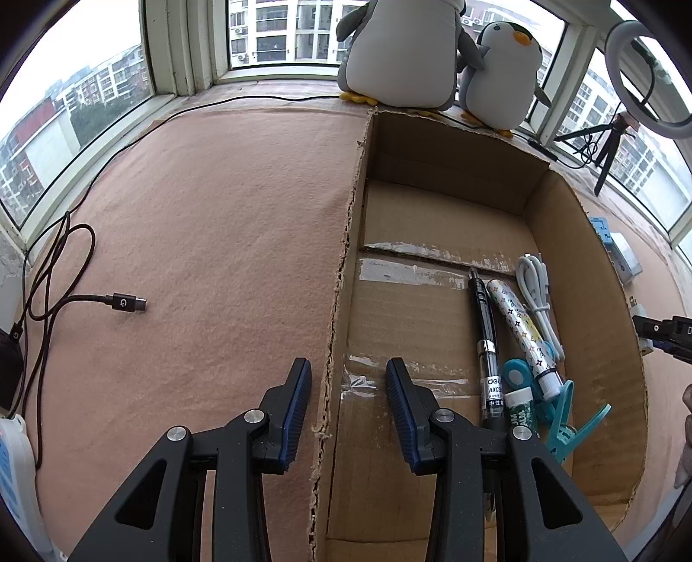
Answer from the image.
- So how far away from us is the spot at pixel (468, 296) in this picture in inches?
- 6.1 inches
- is the spot at pixel (462, 359) nearer to camera compared to the spot at pixel (299, 490)
- nope
- Ranking the spot at pixel (494, 231) and the spot at pixel (383, 377) by distance from the camera, which comes out farther?
- the spot at pixel (494, 231)
- what is distance of the spot at pixel (136, 262) to the camera
(in inches)
- 5.9 inches
- What is the true 3D distance from the spot at pixel (456, 440) to the spot at pixel (383, 377) in inches?
- 2.5 inches
